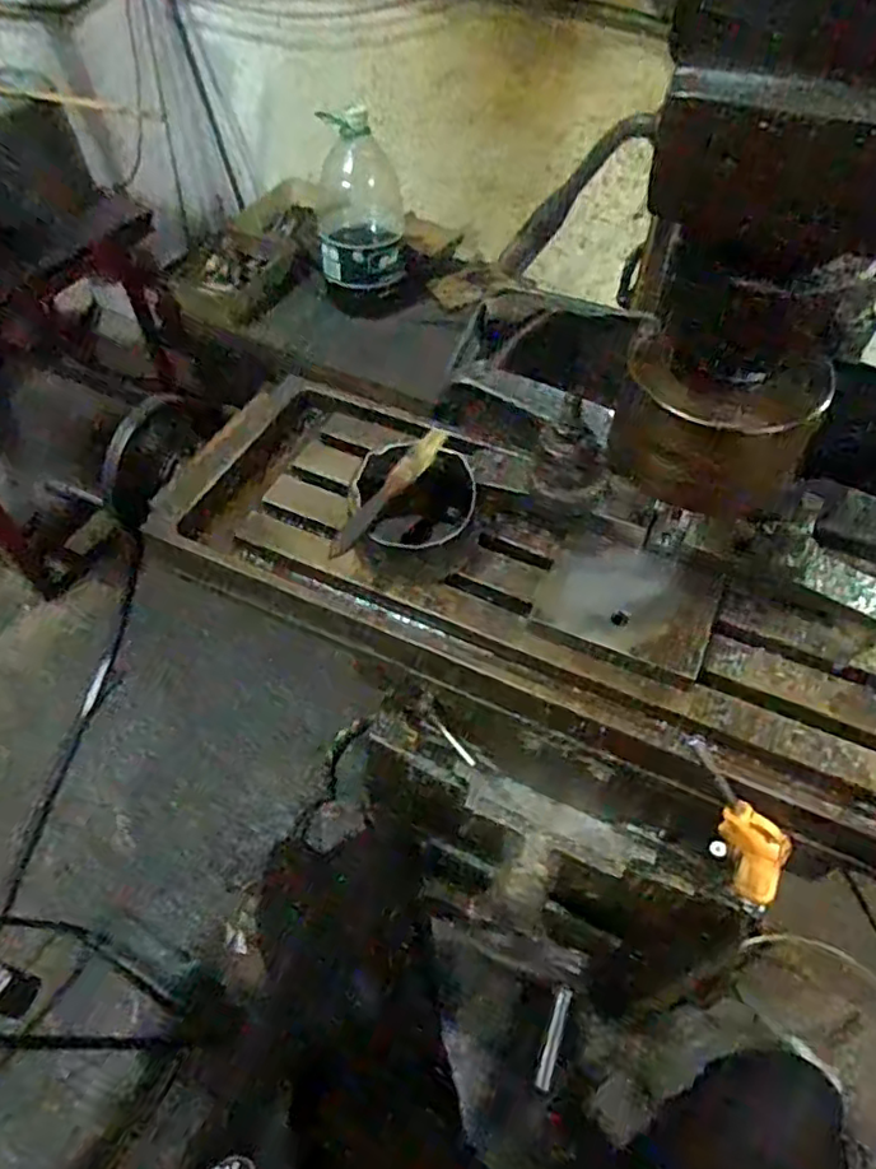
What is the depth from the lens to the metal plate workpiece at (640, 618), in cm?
55.3
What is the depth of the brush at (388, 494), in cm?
56.9
